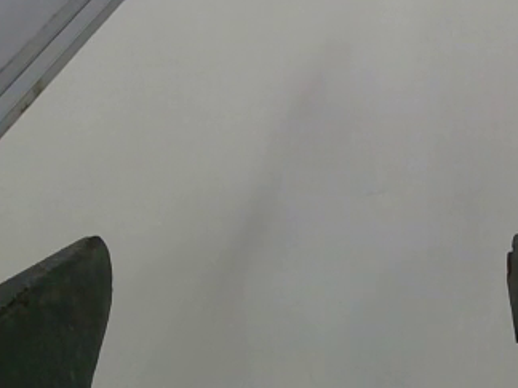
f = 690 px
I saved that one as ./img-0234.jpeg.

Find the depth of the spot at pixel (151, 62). 33.1 cm.
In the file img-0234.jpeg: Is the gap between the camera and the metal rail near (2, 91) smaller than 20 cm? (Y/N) N.
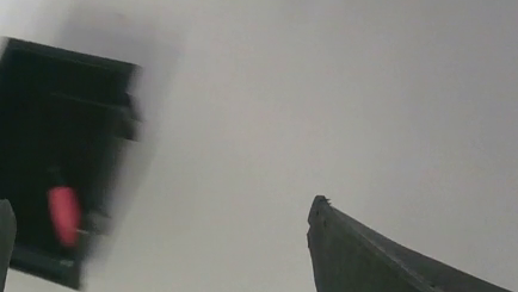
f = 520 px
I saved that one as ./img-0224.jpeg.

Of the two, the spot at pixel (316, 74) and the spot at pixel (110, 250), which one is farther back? The spot at pixel (316, 74).
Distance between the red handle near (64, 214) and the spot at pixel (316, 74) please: 25.9 cm.
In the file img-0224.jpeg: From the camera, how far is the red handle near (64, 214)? 39.5 cm.
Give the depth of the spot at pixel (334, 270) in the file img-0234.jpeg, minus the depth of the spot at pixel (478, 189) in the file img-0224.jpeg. -20.8 cm.
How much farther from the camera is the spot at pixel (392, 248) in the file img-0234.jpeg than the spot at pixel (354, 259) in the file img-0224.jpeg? 14.6 cm.
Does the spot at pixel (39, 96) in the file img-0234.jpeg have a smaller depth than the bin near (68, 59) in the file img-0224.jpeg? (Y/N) Y.
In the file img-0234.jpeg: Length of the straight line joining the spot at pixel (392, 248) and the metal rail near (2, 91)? 21.7 cm.
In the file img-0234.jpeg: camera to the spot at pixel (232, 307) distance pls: 25.7 cm.
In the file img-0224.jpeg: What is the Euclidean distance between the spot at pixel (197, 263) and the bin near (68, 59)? 19.7 cm.
